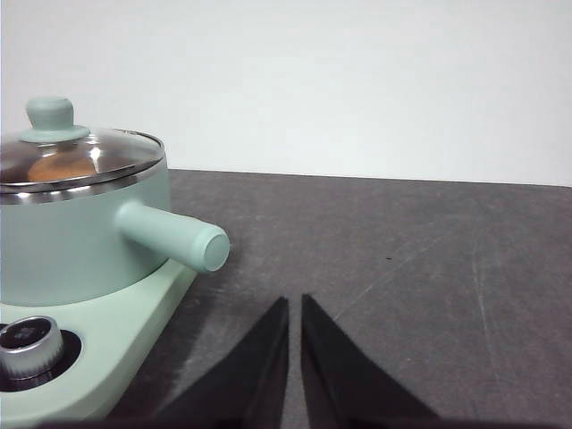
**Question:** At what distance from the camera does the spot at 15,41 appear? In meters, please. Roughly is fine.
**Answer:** 0.69 meters

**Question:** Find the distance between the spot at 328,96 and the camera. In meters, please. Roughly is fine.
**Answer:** 0.68 meters

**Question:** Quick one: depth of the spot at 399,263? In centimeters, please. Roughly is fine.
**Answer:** 45 centimeters

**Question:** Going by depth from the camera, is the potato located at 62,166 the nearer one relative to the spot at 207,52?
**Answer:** yes

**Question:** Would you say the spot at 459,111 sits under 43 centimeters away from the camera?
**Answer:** no

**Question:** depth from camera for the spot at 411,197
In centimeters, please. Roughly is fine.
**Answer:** 64 centimeters

